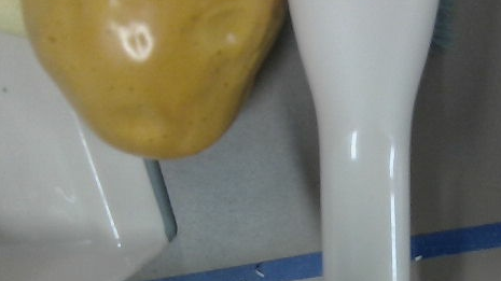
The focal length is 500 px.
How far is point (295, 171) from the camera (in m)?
0.176
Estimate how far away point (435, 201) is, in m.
0.179
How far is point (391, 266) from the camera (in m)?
0.129
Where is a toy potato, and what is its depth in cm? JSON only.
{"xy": [151, 54], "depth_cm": 12.4}
